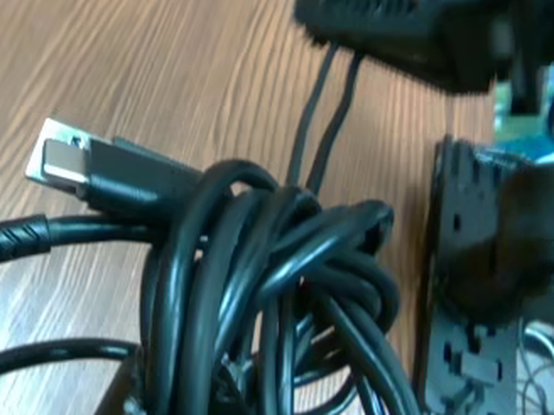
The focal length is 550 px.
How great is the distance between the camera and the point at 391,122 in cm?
54.4

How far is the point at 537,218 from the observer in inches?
13.42

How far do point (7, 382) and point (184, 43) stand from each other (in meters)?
0.33

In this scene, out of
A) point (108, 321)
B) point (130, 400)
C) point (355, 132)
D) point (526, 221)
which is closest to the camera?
point (130, 400)

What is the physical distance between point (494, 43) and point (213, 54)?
344 millimetres

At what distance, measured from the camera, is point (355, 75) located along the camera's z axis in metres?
0.55

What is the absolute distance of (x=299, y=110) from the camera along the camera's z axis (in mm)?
518

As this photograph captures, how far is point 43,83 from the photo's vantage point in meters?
0.45

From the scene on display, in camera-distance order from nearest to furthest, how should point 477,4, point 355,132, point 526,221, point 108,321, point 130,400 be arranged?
1. point 130,400
2. point 477,4
3. point 526,221
4. point 108,321
5. point 355,132

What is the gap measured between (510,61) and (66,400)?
322 mm

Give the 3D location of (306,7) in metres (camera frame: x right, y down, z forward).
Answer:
(0.013, -0.094, 0.262)

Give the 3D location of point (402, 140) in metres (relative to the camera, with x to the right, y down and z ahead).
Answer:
(0.115, -0.063, 0.538)

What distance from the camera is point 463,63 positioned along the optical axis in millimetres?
228

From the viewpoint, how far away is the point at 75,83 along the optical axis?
45.5 centimetres

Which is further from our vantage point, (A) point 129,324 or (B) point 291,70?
(B) point 291,70

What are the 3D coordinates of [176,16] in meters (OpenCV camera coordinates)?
(-0.098, -0.186, 0.521)

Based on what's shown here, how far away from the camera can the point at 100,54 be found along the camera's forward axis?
18.69 inches

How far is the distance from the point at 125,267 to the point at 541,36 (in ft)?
0.99

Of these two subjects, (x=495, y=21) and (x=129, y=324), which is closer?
(x=495, y=21)

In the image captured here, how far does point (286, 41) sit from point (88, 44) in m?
0.19

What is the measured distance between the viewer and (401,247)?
0.49 metres

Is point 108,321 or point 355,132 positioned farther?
point 355,132

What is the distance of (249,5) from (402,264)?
29.3 cm
